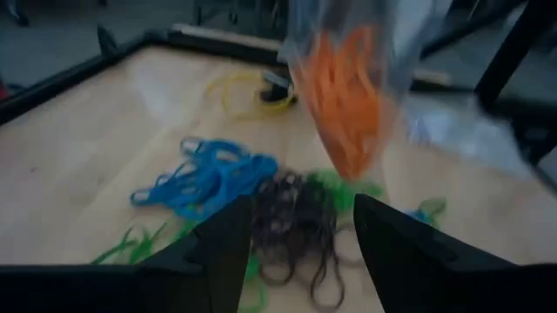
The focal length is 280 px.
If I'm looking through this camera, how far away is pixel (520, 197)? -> 14.6 in
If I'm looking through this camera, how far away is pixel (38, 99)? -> 14.8 in
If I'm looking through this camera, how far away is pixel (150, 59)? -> 21.8 in
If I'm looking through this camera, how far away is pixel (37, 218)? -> 9.6 in
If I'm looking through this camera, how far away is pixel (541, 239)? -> 12.4 in
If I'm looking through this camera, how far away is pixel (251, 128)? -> 16.1 in
